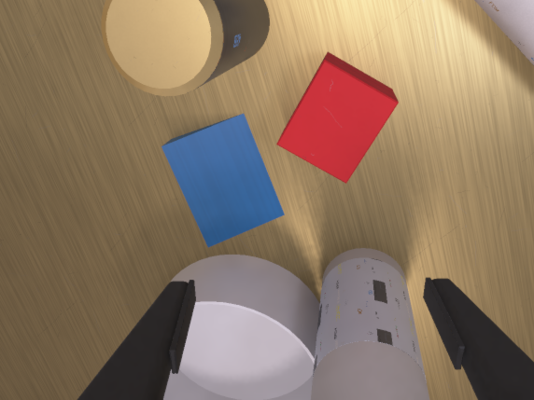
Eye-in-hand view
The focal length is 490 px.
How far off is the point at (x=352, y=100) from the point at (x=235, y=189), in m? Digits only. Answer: 0.118
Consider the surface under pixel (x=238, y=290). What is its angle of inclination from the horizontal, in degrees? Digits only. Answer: 90
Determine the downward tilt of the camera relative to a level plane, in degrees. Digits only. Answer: 66
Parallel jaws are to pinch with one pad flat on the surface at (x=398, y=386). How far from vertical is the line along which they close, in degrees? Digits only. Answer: 62
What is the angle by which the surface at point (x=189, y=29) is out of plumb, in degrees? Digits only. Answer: 90
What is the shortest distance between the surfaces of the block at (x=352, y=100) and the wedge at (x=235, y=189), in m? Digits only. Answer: 0.025
